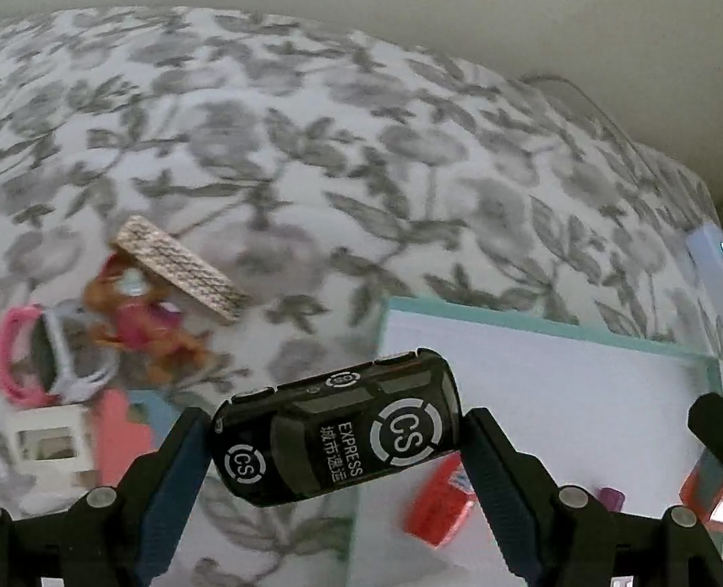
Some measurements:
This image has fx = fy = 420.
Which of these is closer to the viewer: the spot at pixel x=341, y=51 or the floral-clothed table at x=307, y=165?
the floral-clothed table at x=307, y=165
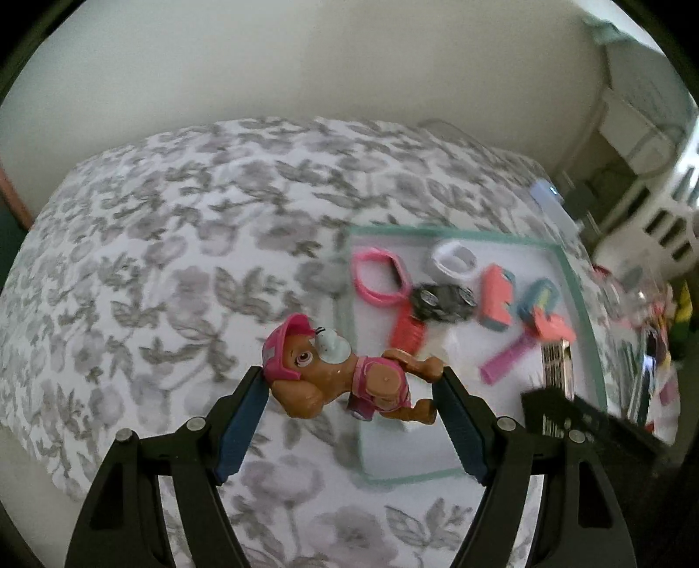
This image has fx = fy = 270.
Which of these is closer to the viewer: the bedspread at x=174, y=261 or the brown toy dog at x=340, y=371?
the brown toy dog
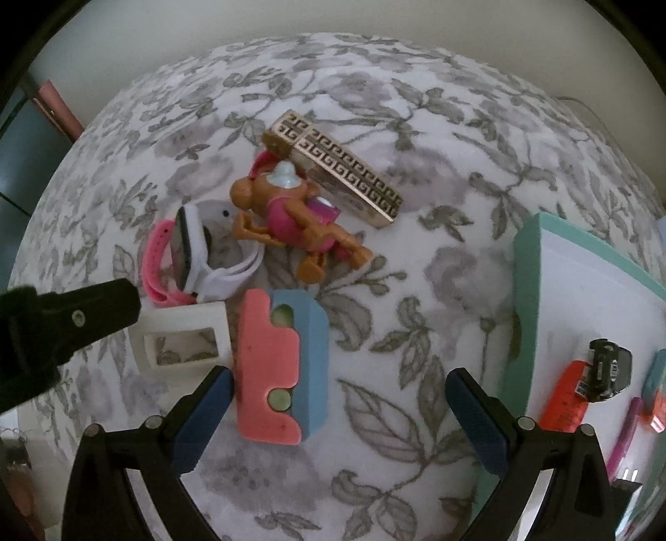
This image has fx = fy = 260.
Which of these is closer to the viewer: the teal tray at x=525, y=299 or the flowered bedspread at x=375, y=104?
the teal tray
